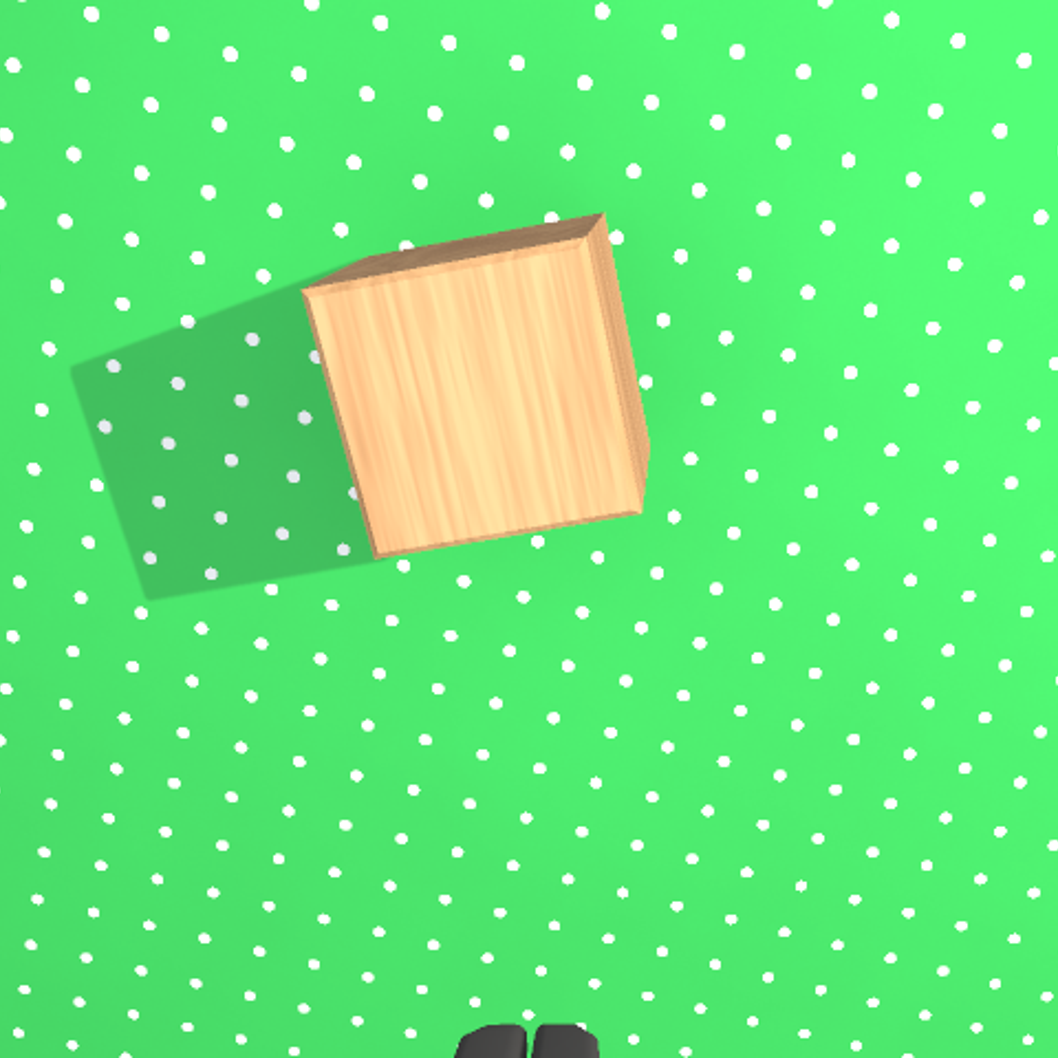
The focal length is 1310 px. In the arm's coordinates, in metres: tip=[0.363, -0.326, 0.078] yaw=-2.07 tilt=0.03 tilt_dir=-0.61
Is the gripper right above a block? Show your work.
Block: at (483, 386)
Spot straight below the gripper: (625, 498)
Gap right in the picture ≈ -0.019 m
Gap up in the picture ≈ 0.032 m
Picture right, in the arm's axes = (cos(yaw), sin(yaw)) = (cos(-2.07), sin(-2.07)) = (-0.479, -0.878)
Picture up, in the arm's axes = (-sin(yaw), cos(yaw)) = (0.878, -0.479)
Move = gap right × picture right + gap up × picture up = -0.019 × (-0.479, -0.878) + 0.032 × (0.878, -0.479) = (0.037, 0.001) m
New position = tip + move = (0.363, -0.326) + (0.037, 0.001) = (0.400, -0.325) m
Distance to move = √(0.037² + 0.001²) = 0.037 m
Lined up (within 0.02 m)? 0.037 ≥ 0.02, so no
